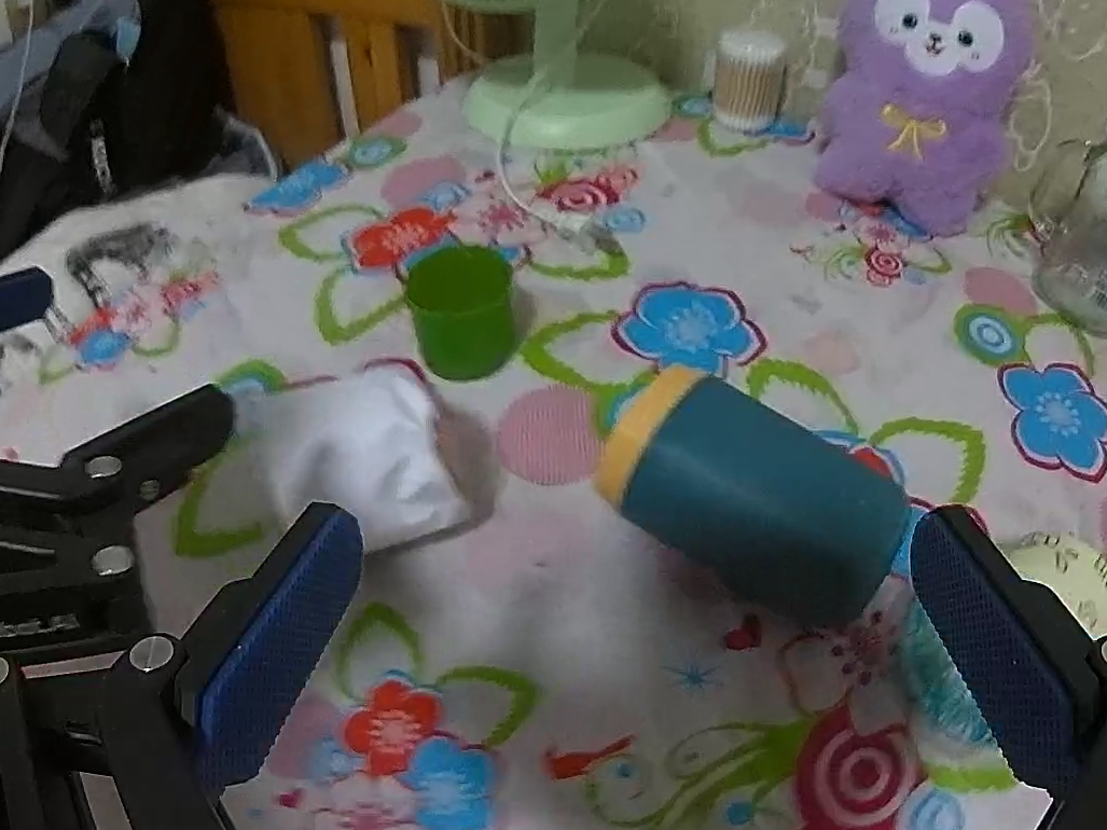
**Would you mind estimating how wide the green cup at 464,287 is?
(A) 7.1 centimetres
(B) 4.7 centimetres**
(B) 4.7 centimetres

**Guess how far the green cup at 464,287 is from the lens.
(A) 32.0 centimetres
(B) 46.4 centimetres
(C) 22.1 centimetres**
(A) 32.0 centimetres

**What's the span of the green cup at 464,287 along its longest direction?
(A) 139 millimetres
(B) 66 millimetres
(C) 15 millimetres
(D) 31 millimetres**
(B) 66 millimetres

